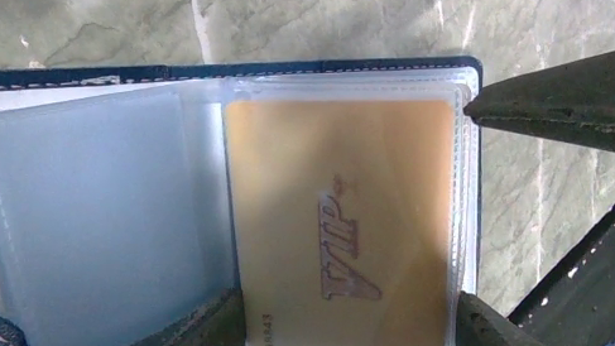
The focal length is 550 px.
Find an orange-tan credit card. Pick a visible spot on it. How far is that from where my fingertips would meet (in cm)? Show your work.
Where the fingertips would meet: pixel (348, 301), depth ≈ 14.9 cm
Orange-tan credit card: pixel (340, 164), depth ≈ 13.1 cm
Forward = object depth - fingertip depth = 13.1 - 14.9 = -1.8 cm
Right of the fingertips ≈ -0.1 cm
Down from the fingertips ≈ -3.5 cm
Distance = sqrt(forward^2 + right^2 + down^2) = sqrt((-1.8)^2 + (-0.1)^2 + (-3.5)^2) = 3.9 cm
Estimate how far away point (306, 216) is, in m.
0.14
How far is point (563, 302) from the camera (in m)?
0.25
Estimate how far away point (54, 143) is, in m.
0.10
